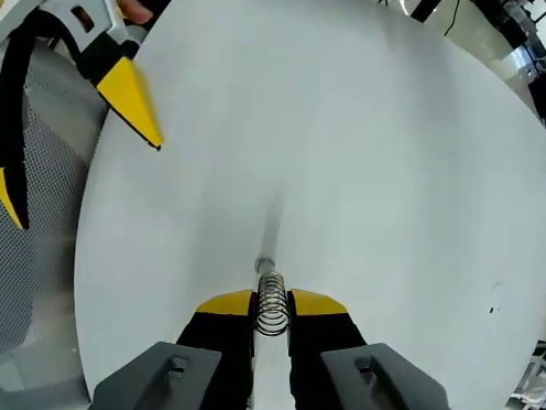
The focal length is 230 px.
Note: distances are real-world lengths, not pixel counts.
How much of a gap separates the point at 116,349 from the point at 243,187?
227mm

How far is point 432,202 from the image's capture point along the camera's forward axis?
0.747 ft

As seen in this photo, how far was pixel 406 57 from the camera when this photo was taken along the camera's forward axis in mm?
251

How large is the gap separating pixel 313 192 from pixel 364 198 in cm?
5.4

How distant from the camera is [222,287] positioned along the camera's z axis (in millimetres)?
195

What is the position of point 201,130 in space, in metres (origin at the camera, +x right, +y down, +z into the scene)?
(-0.068, -0.071, 0.208)

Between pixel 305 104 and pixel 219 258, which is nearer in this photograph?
pixel 219 258

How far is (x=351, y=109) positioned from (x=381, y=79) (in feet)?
0.239

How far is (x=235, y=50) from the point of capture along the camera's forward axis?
222 millimetres

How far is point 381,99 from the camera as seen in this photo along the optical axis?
23.4cm

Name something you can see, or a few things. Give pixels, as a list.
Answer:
- spring (272, 321)

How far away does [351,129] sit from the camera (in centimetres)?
22.4

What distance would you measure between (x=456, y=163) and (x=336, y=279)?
225 millimetres

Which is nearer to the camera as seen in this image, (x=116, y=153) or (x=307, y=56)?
(x=116, y=153)

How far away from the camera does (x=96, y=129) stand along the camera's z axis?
7.80 inches

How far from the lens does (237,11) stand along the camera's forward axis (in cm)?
23.0

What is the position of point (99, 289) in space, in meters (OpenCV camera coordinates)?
(-0.175, 0.090, 0.180)
